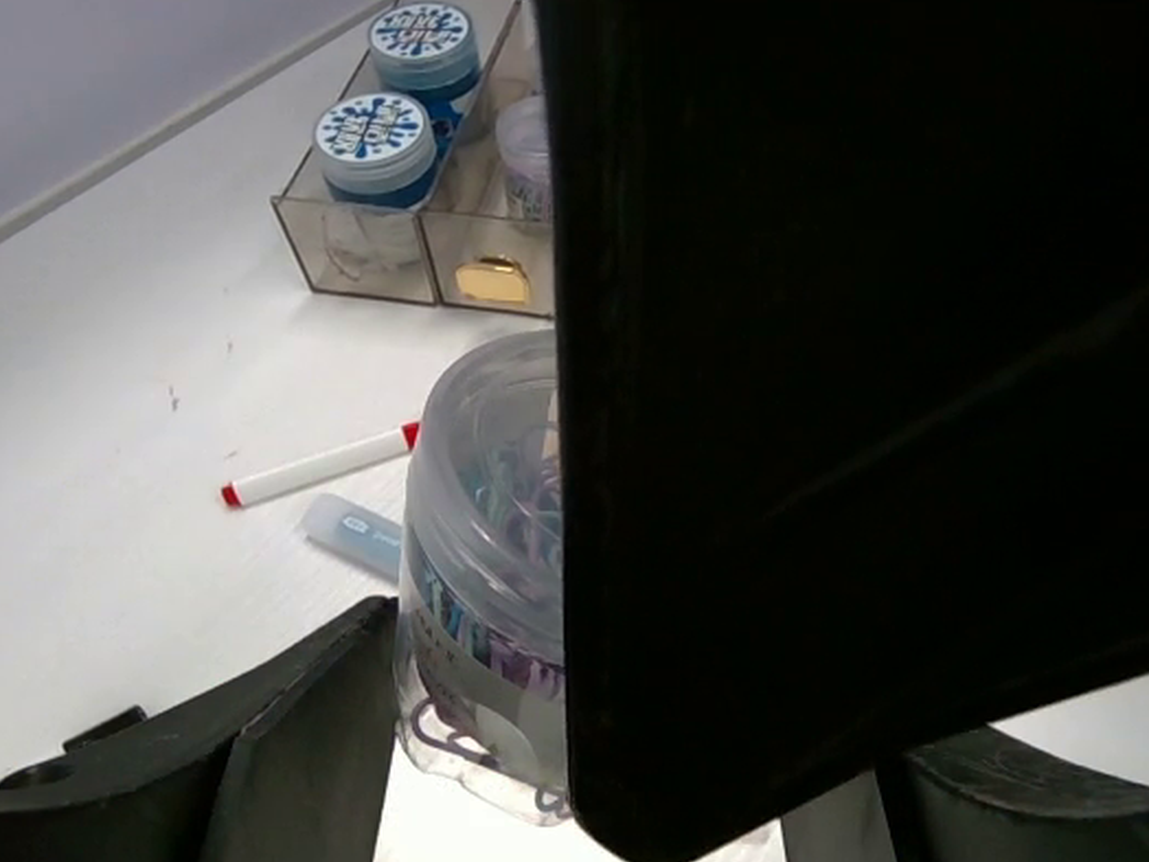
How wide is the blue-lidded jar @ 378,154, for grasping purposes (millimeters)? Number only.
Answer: 62
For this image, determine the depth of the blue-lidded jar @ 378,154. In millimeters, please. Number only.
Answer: 445
